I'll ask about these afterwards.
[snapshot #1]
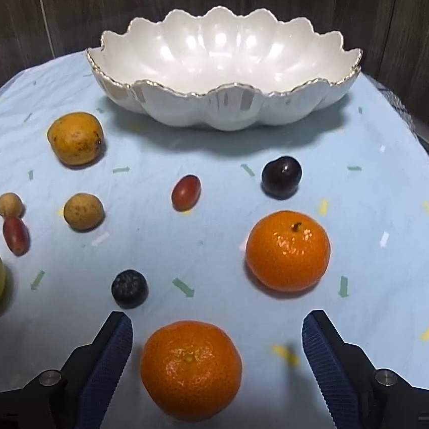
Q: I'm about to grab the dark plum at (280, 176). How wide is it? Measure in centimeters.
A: 2.7 cm.
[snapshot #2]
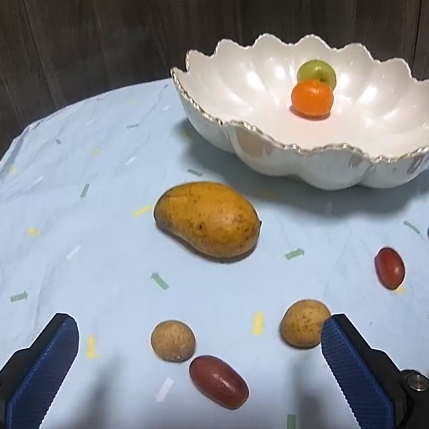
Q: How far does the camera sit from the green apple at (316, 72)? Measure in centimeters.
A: 30.8 cm.
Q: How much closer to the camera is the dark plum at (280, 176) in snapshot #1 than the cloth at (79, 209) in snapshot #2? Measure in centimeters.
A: 4.3 cm.
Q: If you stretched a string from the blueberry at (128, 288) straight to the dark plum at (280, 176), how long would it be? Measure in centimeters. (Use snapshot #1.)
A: 12.1 cm.
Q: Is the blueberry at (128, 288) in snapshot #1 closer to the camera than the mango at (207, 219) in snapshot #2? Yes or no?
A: Yes.
